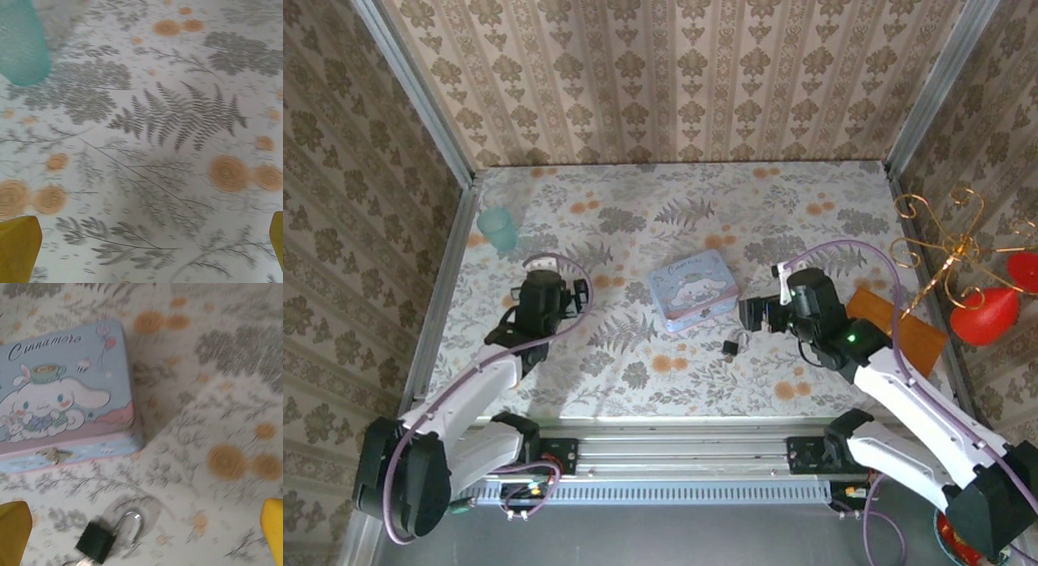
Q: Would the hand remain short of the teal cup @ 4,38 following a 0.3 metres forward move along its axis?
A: No
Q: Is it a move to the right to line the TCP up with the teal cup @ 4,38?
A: No
